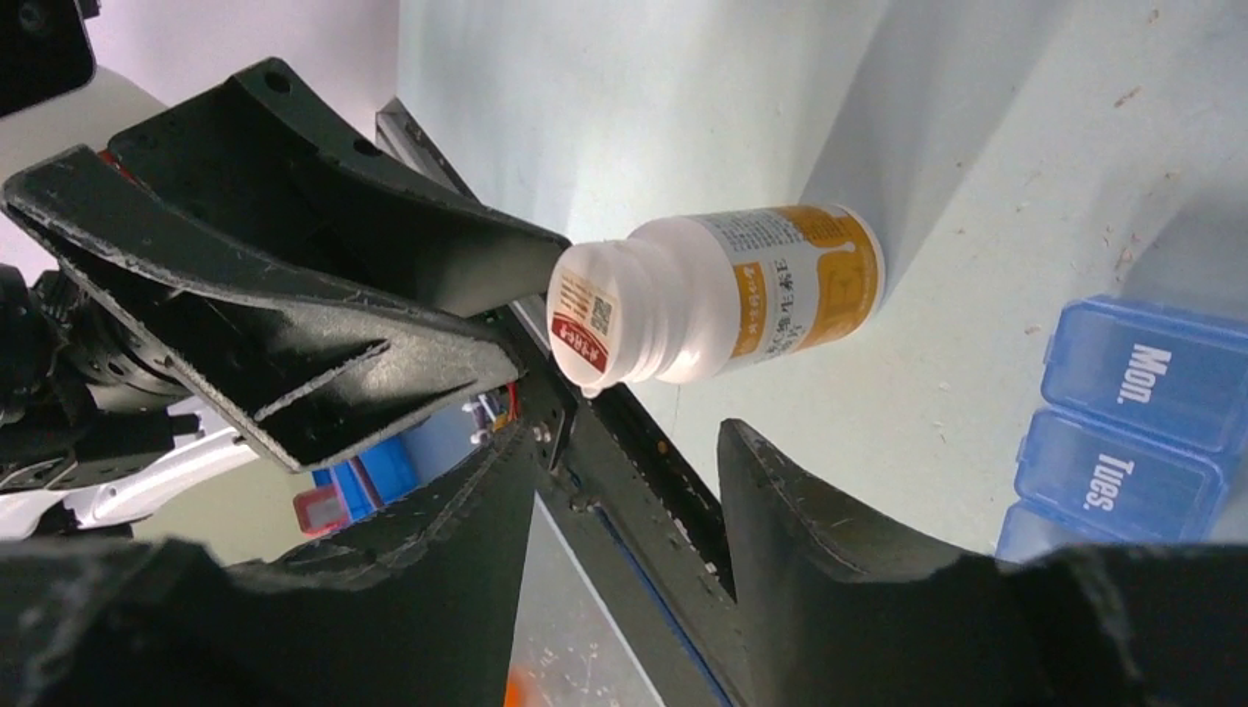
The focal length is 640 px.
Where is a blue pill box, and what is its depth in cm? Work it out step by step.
Location: (1145, 361)
Edges: (1140, 431), (1165, 308)
Size in the image = sqrt((1165 - 1140)^2 + (431 - 308)^2) = 126 px
Physical size: about 2.8 cm
Distance = focal length * physical size / size in the image = 640 * 2.8 / 126 = 14.2 cm
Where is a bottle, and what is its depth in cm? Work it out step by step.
Location: (735, 287)
Edges: (697, 215), (731, 369)
Size in the image = sqrt((731 - 697)^2 + (369 - 215)^2) = 158 px
Physical size: about 4.5 cm
Distance = focal length * physical size / size in the image = 640 * 4.5 / 158 = 18.2 cm
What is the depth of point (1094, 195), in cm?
16.3
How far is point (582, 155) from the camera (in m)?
0.35
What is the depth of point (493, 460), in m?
0.11
